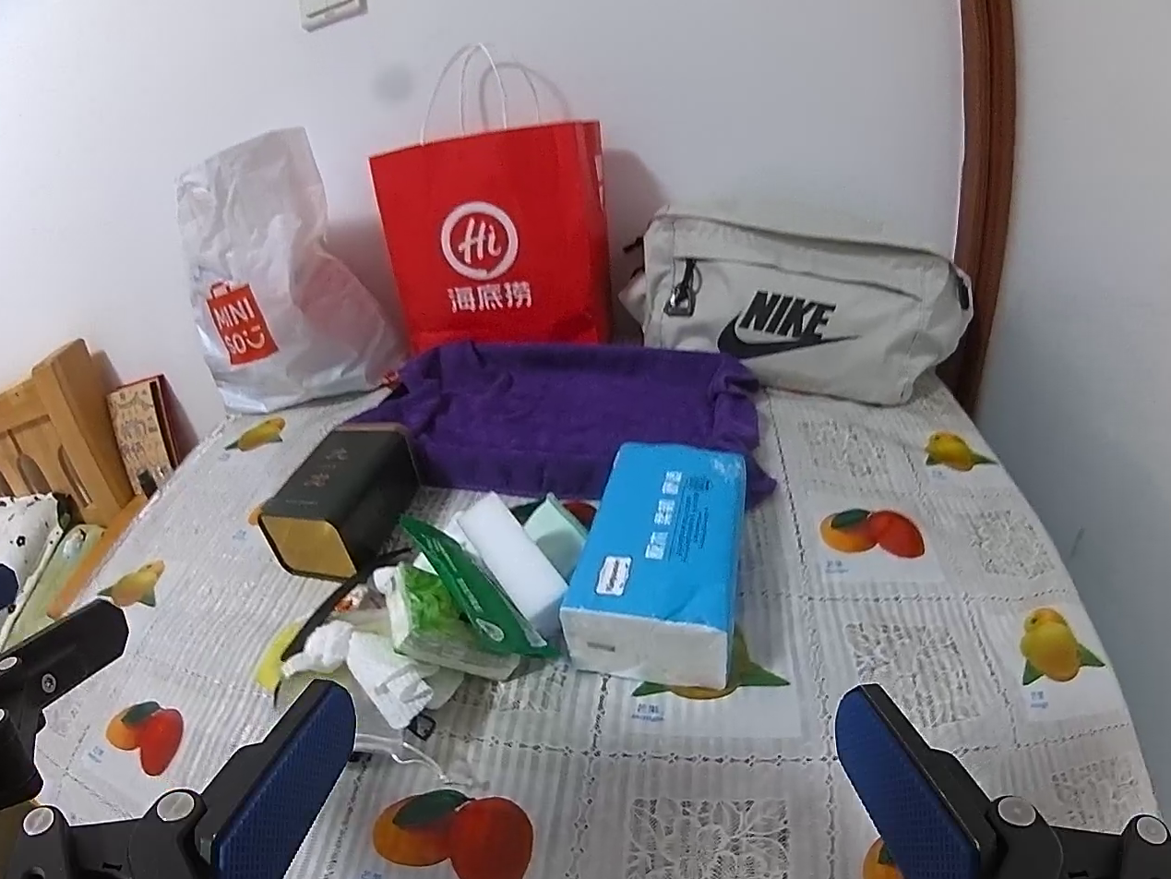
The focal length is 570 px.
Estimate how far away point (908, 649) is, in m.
0.309
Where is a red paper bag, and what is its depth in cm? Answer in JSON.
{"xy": [494, 222], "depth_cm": 52.1}
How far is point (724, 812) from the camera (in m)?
0.247
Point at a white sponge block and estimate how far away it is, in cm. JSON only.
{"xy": [519, 567], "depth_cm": 31.5}
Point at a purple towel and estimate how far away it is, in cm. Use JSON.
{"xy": [494, 417], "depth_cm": 54.5}
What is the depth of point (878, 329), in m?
0.496
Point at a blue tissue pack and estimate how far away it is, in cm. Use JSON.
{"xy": [648, 605], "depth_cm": 28.5}
